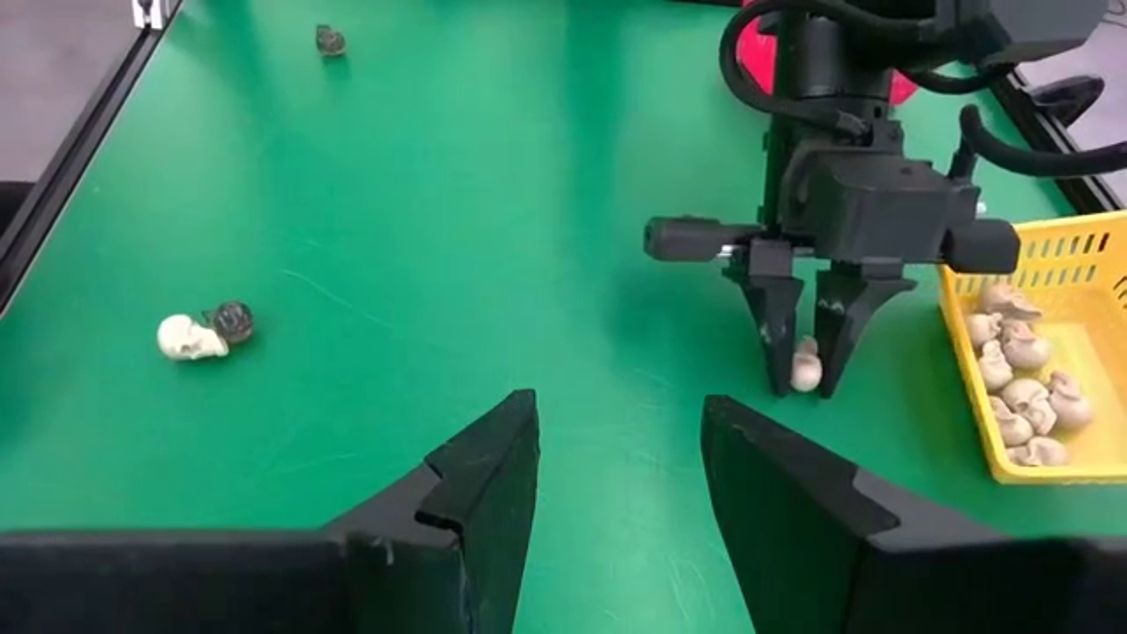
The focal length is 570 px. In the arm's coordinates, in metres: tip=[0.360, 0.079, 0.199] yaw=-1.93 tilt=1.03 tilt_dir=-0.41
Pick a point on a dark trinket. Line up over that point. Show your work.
Dark trinket: pixel (236, 321)
Where the gripper would land: (563, 613)
Gap right in the image ~ -0.176 m
Gap up in the image ~ 0.134 m
Image right, in the arm's axes = (cos(yaw), sin(yaw)) = (cos(-1.93), sin(-1.93)) = (-0.352, -0.936)
Image up, in the arm's axes = (-sin(yaw), cos(yaw)) = (0.936, -0.352)
Move = gap right * image right + gap up * image up = -0.176 * (-0.352, -0.936) + 0.134 * (0.936, -0.352) = (0.187, 0.118) m
Goal = tip + move = (0.360, 0.079) + (0.187, 0.118) = (0.547, 0.197) m
Distance to move = sqrt(0.187**2 + 0.118**2) = 0.221 m
Already lined up (within 0.02 m)? 0.221 >= 0.02, so no
